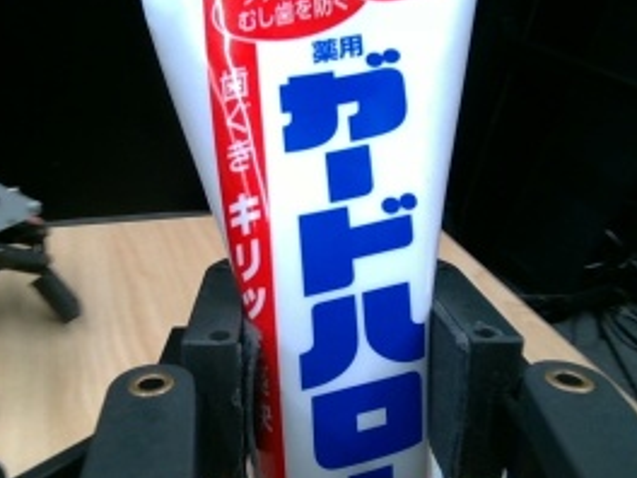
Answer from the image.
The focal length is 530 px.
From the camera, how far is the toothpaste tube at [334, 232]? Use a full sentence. The estimated depth of the toothpaste tube at [334, 232] from the camera is 79 mm.
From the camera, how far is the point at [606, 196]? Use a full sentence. The estimated depth of the point at [606, 196] from the camera is 1452 mm.
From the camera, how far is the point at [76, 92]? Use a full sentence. The estimated depth of the point at [76, 92] from the camera is 494 mm.
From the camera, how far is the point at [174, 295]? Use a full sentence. The estimated depth of the point at [174, 295] from the camera is 430 mm.
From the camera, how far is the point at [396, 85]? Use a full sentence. The estimated depth of the point at [396, 85] from the camera is 78 mm.
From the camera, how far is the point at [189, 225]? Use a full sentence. The estimated depth of the point at [189, 225] from the camera is 523 mm.
